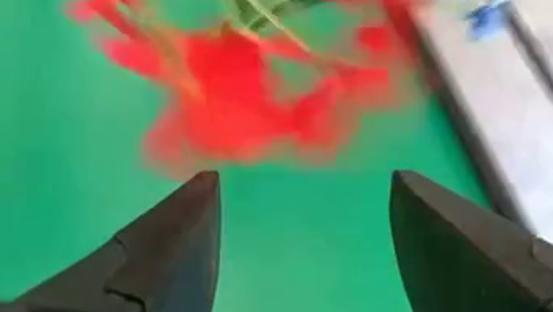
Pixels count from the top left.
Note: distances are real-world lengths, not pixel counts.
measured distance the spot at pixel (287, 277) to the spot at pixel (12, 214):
24.0 cm
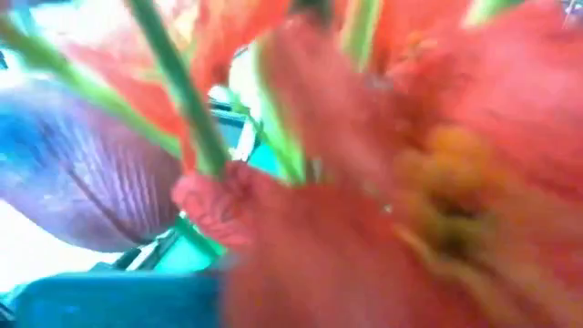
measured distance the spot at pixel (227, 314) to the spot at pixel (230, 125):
62.7 cm
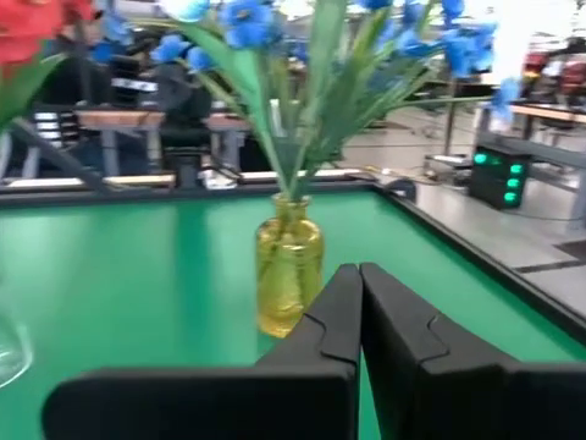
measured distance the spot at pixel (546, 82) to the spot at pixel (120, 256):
401.6 cm
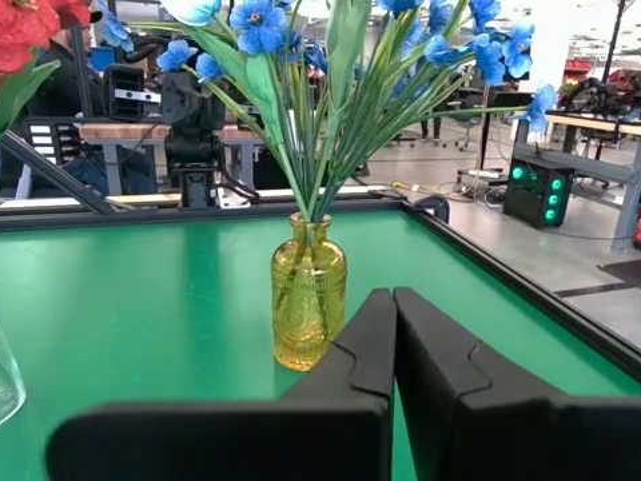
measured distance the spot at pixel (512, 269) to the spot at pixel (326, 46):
36.6 cm
